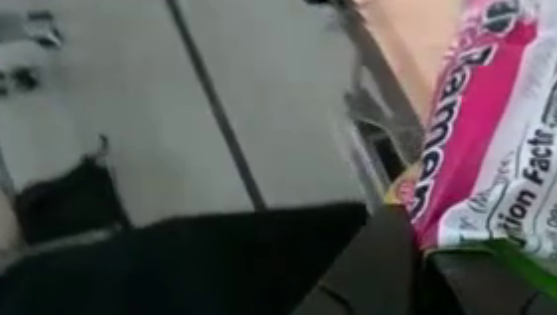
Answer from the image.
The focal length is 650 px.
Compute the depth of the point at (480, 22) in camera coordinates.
Approx. 10.1 centimeters.

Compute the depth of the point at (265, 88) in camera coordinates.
Approx. 197.7 centimeters.

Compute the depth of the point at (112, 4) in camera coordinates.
Approx. 280.1 centimeters.

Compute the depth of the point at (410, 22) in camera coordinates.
Approx. 44.0 centimeters.

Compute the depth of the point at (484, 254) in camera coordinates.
Approx. 8.4 centimeters.

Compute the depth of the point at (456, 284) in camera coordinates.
Approx. 7.5 centimeters.

